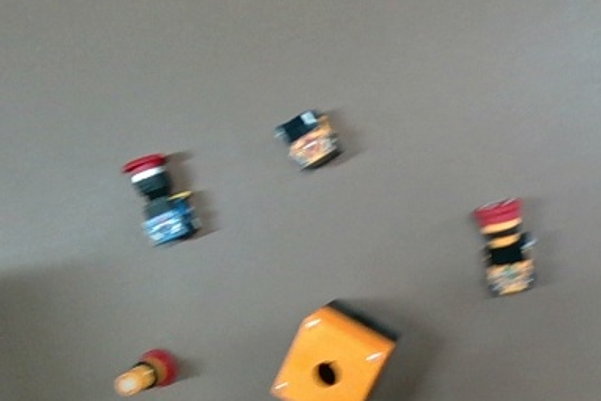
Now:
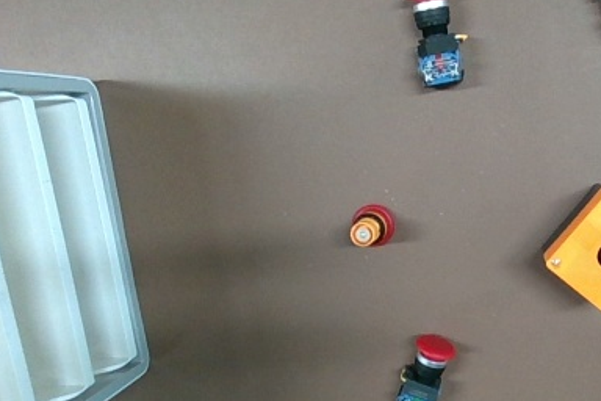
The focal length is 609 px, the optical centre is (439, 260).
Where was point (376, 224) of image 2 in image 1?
[145, 371]
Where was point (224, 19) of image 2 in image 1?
[5, 213]
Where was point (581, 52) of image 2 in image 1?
[290, 185]
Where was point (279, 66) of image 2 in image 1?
[54, 243]
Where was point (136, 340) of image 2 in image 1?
out of view
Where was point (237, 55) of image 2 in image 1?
[20, 240]
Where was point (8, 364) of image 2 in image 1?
out of view
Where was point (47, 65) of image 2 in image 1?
out of view
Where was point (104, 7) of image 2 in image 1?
out of view
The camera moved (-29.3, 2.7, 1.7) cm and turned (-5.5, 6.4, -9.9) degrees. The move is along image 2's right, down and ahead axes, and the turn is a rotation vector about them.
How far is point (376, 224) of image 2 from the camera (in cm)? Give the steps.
Same point in image 1: (145, 371)
Lens distortion: small
With the camera's turn undone = (145, 371) rotated by (5.5, -6.4, 9.9) degrees = (49, 256)
Disparity in x = 49 − 376 = -327 px
Pixels from centre = 49 − 439 = -390 px
Depth = (focal length × move right − pixels from centre × move ahead) ÷ disparity = (609 × (-29.3) − (-390) × 1.7) ÷ (-327) = (-17843.7 − (-663)) ÷ (-327) = -17180.7 ÷ (-327) = 52.5 cm
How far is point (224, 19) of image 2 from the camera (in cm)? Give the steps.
Same point in image 1: (5, 213)
Lens distortion: too large to triangulate
Depth by eye ≈ 52.3 cm
